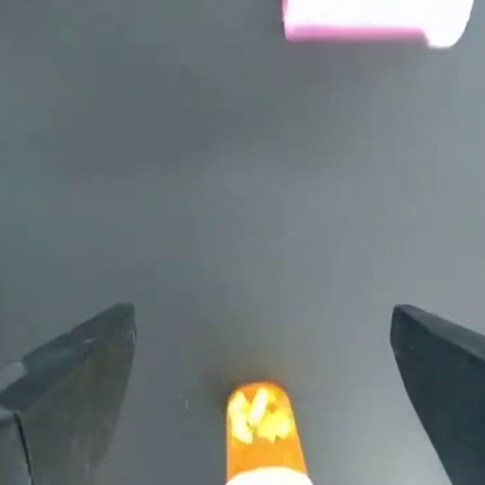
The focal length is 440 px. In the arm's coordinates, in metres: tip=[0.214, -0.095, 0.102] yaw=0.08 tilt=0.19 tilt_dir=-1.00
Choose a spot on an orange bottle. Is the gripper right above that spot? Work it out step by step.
Orange bottle: at (263, 430)
Going straight down, the gripper lands at: (228, 176)
Offset right in the picture ≈ 0.015 m
Offset up in the picture ≈ -0.128 m
Picture right, in the arm's axes = (cos(yaw), sin(yaw)) = (cos(0.08), sin(0.08)) = (0.997, 0.080)
Picture up, in the arm's axes = (-sin(yaw), cos(yaw)) = (-0.080, 0.997)
Move = offset right × picture right + offset up × picture up = 0.015 × (0.997, 0.080) + (-0.128) × (-0.080, 0.997) = (0.025, -0.126) m
Target = tip + move = (0.214, -0.095) + (0.025, -0.126) = (0.239, -0.221) m
Length of the move = √(0.025² + (-0.126)²) = 0.128 m
Lined up (within 0.02 m)? 0.128 ≥ 0.02, so no
